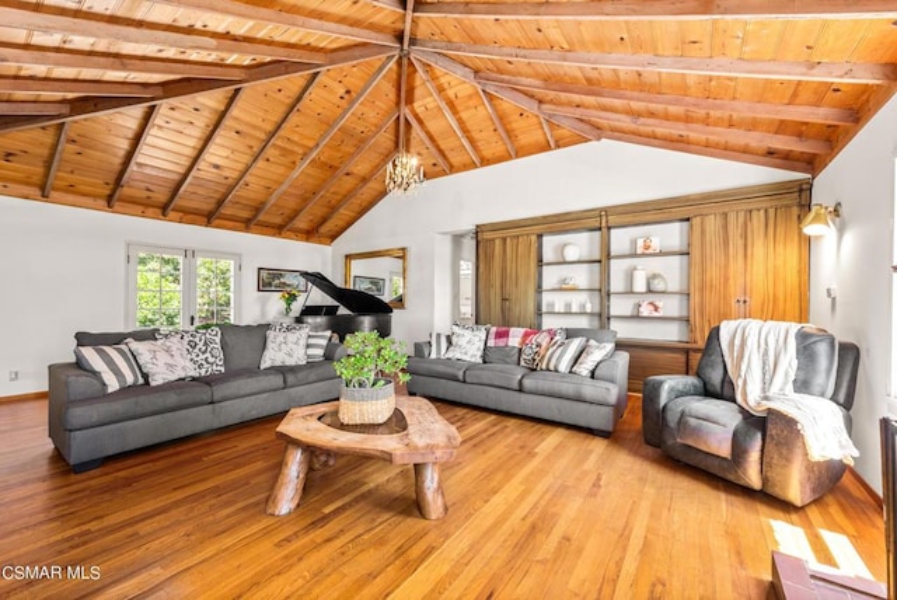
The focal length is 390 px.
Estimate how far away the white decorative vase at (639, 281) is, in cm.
475.0
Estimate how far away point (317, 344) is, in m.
4.434
